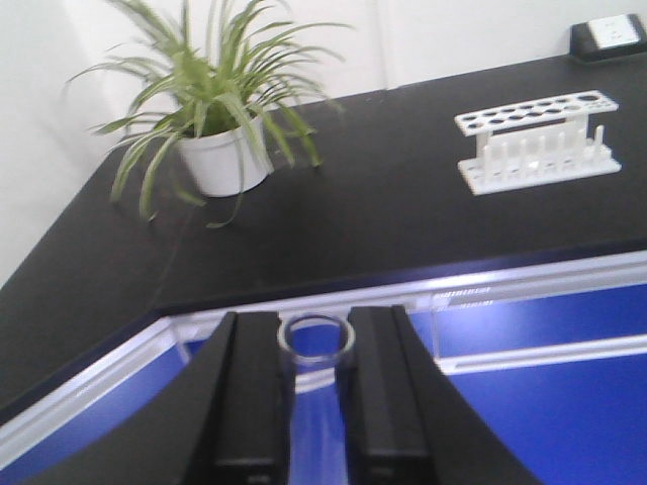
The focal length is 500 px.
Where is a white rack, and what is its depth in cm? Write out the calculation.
Location: (551, 154)
Endpoints: (531, 100), (545, 182)
Apparent span = √((545 - 531)² + (182 - 100)²) = 83 px
Physical span ≈ 13.2 cm
Depth = focal length × physical span / apparent span = 500 × 13.2 / 83 = 79.5 cm
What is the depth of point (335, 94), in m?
1.264
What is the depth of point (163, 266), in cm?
76.9
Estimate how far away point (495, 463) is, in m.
0.068
